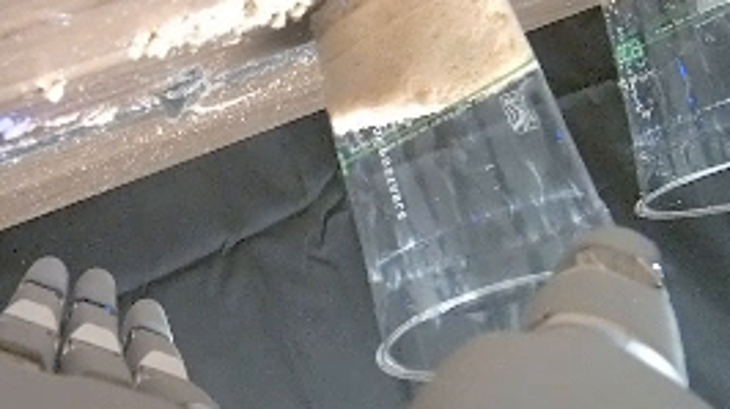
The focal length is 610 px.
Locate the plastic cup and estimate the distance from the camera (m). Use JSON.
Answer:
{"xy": [445, 141], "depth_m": 0.215}

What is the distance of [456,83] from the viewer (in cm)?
21.5

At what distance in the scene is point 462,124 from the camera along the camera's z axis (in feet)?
0.705

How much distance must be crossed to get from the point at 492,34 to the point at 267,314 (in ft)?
1.227

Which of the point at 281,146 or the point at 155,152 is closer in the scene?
the point at 155,152

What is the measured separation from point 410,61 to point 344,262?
0.375 meters

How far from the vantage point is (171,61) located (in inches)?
8.12

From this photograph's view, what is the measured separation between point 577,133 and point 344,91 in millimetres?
530

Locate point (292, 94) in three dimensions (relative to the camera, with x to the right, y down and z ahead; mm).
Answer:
(-50, -67, 409)

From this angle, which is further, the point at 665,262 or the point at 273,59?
the point at 665,262

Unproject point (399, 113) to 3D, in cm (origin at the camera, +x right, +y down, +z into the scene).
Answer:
(0.9, -2.8, 21.7)

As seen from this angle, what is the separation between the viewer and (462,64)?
0.707ft

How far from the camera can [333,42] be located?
0.749 feet

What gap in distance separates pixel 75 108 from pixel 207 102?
0.353 feet

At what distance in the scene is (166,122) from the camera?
12.21 inches

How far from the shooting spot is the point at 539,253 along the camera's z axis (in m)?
0.210

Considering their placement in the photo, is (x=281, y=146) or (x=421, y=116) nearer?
(x=421, y=116)

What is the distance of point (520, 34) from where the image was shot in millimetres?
231
